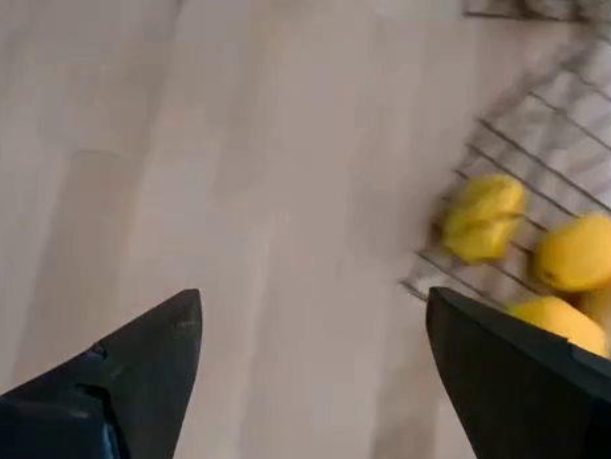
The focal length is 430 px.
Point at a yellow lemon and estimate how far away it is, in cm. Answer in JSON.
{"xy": [486, 210], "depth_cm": 29.3}
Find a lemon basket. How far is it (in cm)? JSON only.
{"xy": [586, 133], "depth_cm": 37.3}
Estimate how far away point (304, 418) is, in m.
0.29
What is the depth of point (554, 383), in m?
0.06
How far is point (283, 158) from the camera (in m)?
0.31
